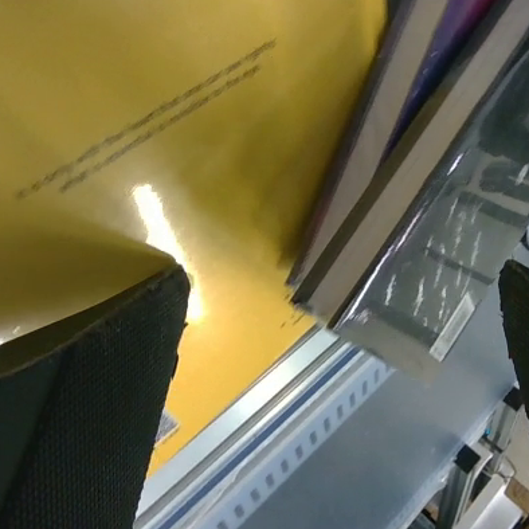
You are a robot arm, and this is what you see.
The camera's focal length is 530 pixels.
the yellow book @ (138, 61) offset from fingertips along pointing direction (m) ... 0.015
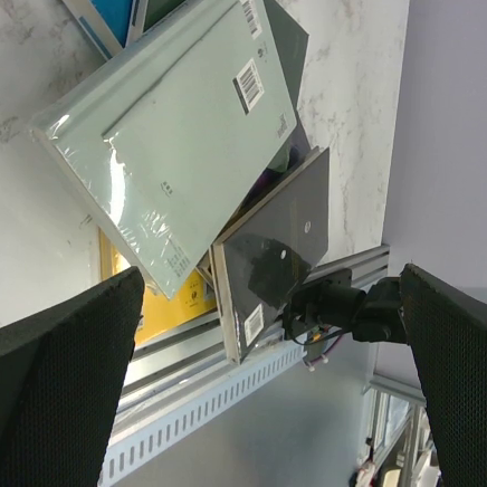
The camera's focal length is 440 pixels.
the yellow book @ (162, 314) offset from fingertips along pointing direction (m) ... 0.101
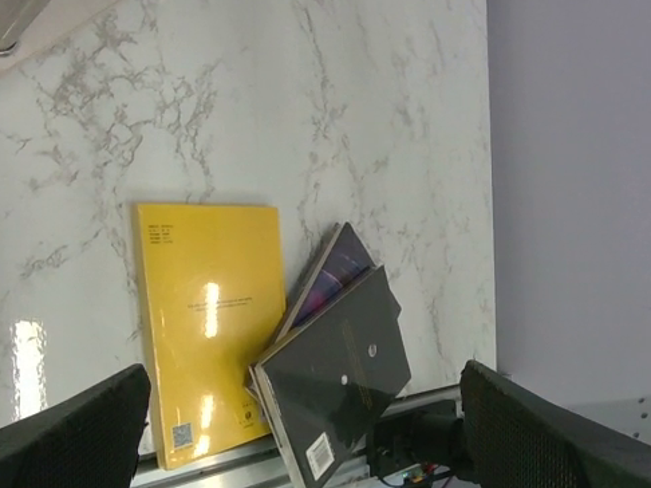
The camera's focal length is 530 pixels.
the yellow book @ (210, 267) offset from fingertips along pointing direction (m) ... 0.236
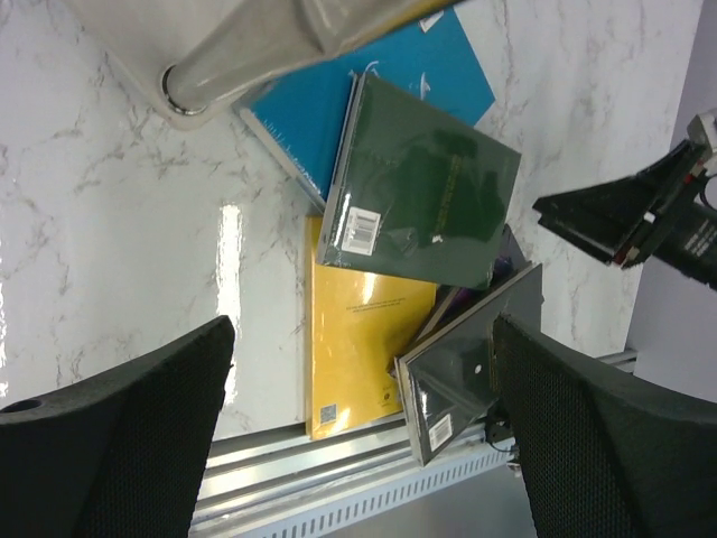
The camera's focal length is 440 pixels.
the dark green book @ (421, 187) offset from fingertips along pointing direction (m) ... 0.219
